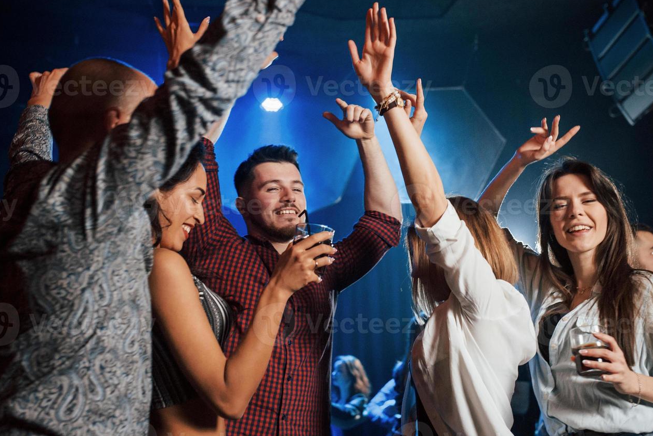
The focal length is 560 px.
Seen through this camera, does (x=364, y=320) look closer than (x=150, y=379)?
No

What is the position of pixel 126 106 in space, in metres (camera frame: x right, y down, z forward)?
(-0.37, -0.21, 1.03)

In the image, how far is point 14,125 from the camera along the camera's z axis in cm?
501

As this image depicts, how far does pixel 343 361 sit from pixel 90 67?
3668 mm

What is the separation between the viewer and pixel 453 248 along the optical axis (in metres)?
1.39

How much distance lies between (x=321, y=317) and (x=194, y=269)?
46 cm

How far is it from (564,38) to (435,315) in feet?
14.8

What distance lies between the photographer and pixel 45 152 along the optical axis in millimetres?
1459

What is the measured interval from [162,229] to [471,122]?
4.46m

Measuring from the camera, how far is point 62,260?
0.87m

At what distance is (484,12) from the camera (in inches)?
198

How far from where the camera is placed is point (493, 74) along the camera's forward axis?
5.32 meters

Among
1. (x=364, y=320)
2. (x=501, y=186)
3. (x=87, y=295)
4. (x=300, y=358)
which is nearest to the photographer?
(x=87, y=295)

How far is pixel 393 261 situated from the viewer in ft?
20.3

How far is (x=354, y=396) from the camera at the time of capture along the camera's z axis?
4214 mm

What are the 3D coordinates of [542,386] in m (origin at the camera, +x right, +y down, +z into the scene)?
(0.64, 0.50, 1.69)

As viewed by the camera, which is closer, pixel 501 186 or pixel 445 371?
pixel 445 371

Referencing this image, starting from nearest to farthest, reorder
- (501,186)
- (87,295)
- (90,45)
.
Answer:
1. (87,295)
2. (501,186)
3. (90,45)

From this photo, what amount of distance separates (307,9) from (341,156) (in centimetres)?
141

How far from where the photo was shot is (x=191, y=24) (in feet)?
15.9

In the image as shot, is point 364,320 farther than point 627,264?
Yes

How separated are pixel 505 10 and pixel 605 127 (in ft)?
4.43

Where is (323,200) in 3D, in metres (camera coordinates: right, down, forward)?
(-0.03, -0.17, 5.57)
